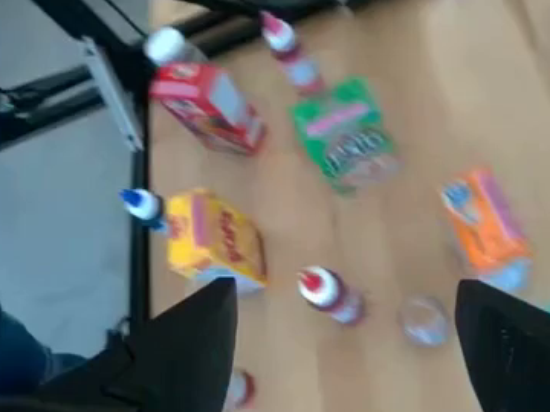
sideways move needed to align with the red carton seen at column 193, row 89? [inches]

From here, 4.9 inches to the left.

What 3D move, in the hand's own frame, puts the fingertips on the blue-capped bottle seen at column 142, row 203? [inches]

The fingertips will meet the blue-capped bottle seen at column 142, row 203 after a gripper-frame move of 6.9 inches to the left, 4.3 inches down and 14.9 inches forward.

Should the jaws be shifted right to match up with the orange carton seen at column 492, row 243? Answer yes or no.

yes

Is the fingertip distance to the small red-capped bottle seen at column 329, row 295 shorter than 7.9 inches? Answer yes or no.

no

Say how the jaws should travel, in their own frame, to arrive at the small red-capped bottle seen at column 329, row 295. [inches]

You'd move 0.3 inches to the right, 5.7 inches down and 10.1 inches forward.

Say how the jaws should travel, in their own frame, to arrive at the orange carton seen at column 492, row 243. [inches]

The hand-frame displacement from the fingertips to the orange carton seen at column 492, row 243 is 4.6 inches to the right, 3.1 inches down and 8.3 inches forward.

